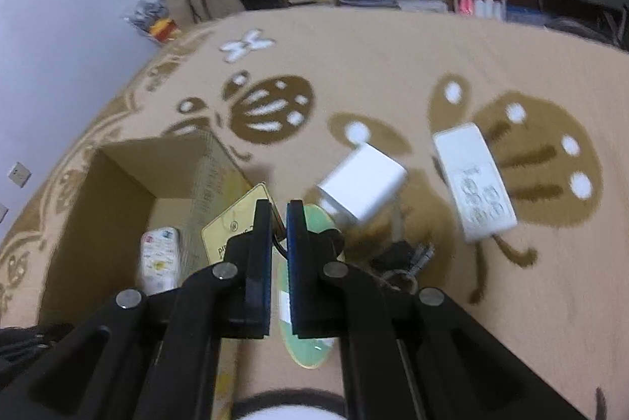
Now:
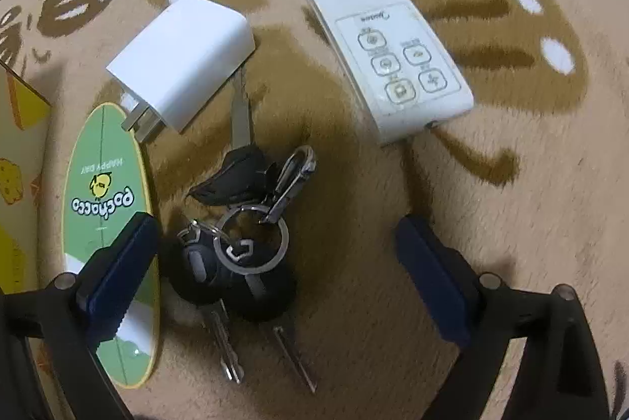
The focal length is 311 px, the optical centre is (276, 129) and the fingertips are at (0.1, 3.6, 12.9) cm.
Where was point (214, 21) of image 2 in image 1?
[387, 170]
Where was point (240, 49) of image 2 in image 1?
[399, 185]
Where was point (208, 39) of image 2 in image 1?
[385, 180]
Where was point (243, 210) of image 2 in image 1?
[395, 272]
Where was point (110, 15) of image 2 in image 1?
[303, 139]
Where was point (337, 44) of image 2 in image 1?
[450, 185]
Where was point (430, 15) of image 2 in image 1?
[502, 166]
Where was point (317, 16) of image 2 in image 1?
[440, 165]
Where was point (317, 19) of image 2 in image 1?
[440, 166]
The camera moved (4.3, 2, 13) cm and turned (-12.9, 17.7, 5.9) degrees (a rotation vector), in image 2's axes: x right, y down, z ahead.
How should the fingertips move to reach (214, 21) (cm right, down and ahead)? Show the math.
Same point in image 1: (387, 170)
Lens distortion: too large to triangulate
Depth by eye ≈ 14.0 cm
Right of the camera ≈ -3.0 cm
Down from the camera ≈ -5.1 cm
Offset = (right, down, depth) - fingertips = (-3.0, -5.1, 14.0) - (0.1, 3.6, 12.9) = (-3.1, -8.7, 1.1) cm
Between the fingers? no
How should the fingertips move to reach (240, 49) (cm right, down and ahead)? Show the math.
Same point in image 1: (399, 185)
Lens distortion: too large to triangulate
Depth by eye ≈ 14.8 cm
Right of the camera = (x - centre x) * depth / focal length = (240 - 276) * 14.8 / 311 = -1.7 cm
Down from the camera = (y - centre y) * depth / focal length = (49 - 129) * 14.8 / 311 = -3.8 cm
Offset = (right, down, depth) - fingertips = (-1.7, -3.8, 14.8) - (0.1, 3.6, 12.9) = (-1.8, -7.4, 1.9) cm
Between the fingers? no
